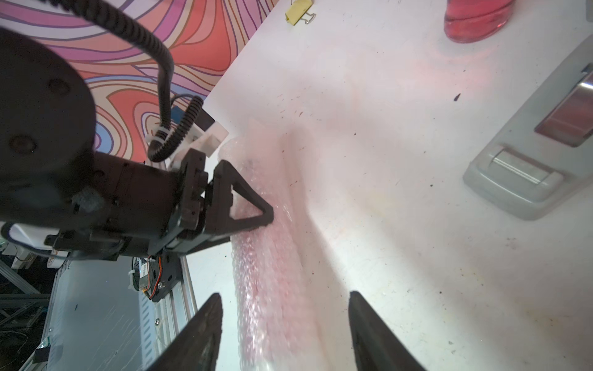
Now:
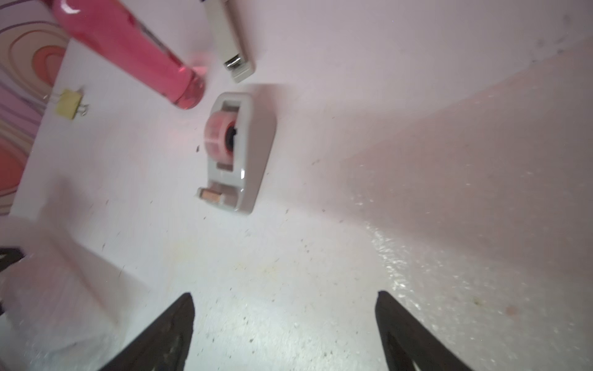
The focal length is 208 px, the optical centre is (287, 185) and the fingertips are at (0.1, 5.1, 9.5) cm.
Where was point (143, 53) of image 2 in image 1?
out of view
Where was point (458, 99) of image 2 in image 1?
out of view
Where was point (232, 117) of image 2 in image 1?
out of view
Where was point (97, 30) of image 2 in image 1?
out of view
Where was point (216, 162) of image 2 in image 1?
[537, 125]
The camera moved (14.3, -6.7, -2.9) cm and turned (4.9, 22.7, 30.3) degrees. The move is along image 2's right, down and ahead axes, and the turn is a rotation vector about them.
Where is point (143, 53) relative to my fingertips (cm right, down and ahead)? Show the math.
Match in image 1: out of view, so can't triangulate
Depth by eye ~ 21.3 cm
Right of the camera ~ -14.8 cm
Down from the camera ~ -12.6 cm
From the fingertips = (right, down, depth) - fingertips = (-14.8, -12.6, 21.3) - (0.1, 5.1, 9.5) = (-14.9, -17.7, 11.8) cm
Between the fingers? no
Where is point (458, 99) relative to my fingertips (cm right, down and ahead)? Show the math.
Match in image 1: out of view, so can't triangulate
Depth by eye ~ 18.9 cm
Right of the camera ~ 15.6 cm
Down from the camera ~ -7.3 cm
From the fingertips = (right, down, depth) - fingertips = (15.6, -7.3, 18.9) - (0.1, 5.1, 9.5) = (15.5, -12.4, 9.4) cm
Between the fingers? no
